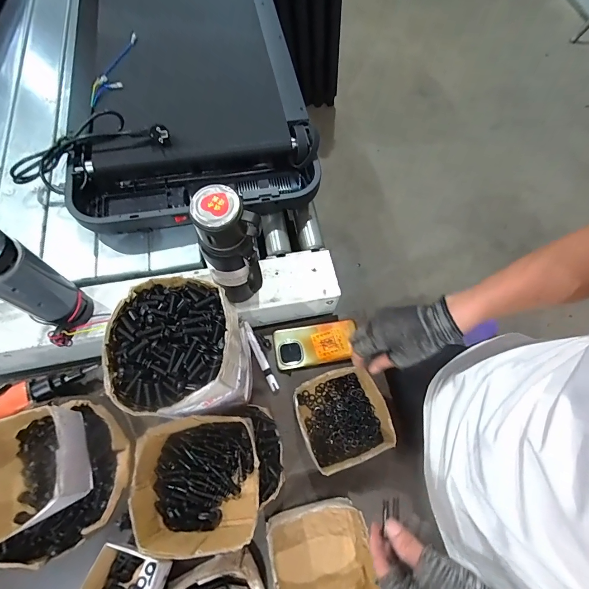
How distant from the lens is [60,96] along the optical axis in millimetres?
751

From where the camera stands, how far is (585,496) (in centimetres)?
25.9

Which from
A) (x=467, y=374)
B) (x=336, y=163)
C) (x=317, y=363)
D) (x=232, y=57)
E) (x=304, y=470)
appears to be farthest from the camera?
(x=336, y=163)

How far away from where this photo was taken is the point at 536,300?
39.5cm

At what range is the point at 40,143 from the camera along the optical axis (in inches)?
28.50

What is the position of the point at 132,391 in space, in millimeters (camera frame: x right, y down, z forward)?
(-178, 106, 361)

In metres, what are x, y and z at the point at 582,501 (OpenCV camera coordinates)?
(0.228, 0.164, 0.261)

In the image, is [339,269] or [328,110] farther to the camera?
[328,110]

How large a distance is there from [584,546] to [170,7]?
3.859 ft

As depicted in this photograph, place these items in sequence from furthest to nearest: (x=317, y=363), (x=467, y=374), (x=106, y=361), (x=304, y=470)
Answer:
(x=317, y=363)
(x=304, y=470)
(x=467, y=374)
(x=106, y=361)

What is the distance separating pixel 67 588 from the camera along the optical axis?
50.4cm

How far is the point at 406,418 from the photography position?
0.631m

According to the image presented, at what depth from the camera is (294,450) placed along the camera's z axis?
573mm

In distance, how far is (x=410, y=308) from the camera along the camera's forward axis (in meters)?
0.453

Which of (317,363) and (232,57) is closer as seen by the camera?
(317,363)

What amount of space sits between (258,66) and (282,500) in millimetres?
916

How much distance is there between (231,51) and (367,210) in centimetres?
98.6

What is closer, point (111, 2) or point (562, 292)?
point (562, 292)

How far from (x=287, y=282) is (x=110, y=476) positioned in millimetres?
420

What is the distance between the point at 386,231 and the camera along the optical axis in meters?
1.587

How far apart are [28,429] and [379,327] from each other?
0.544 meters

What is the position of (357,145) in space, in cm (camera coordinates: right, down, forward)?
(33.2, -78.5, 173.4)

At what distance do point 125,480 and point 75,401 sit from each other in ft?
0.474
